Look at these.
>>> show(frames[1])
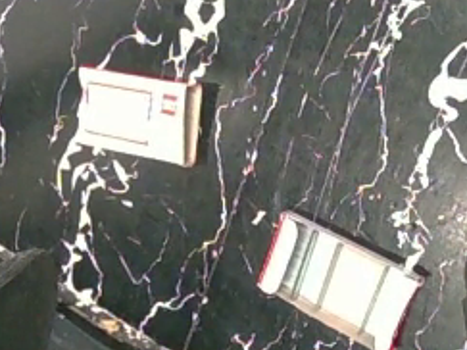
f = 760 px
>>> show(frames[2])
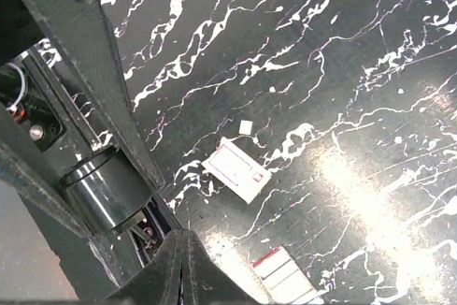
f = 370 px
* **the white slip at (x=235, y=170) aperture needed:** 1.5 inches
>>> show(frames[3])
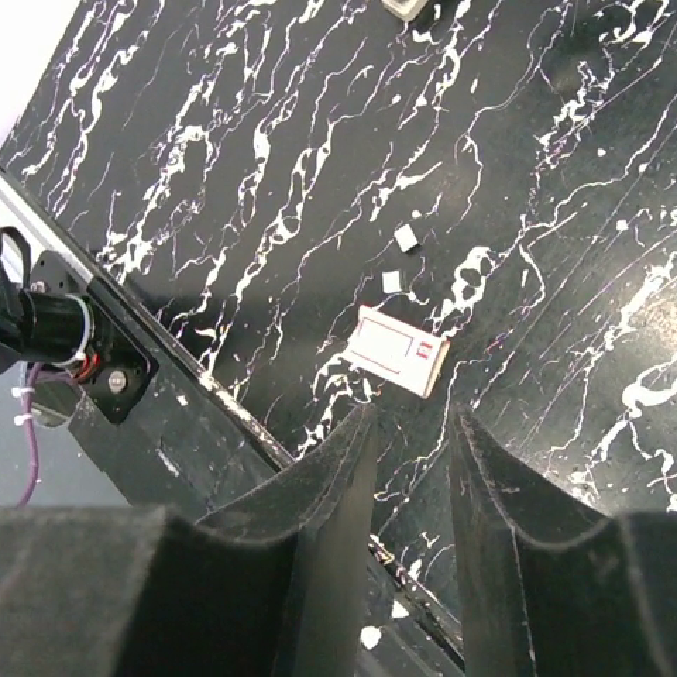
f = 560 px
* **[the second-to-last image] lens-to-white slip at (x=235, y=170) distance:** 15.6 inches
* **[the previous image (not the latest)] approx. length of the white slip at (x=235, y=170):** 2.5 inches
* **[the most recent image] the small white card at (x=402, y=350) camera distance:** 14.4 inches
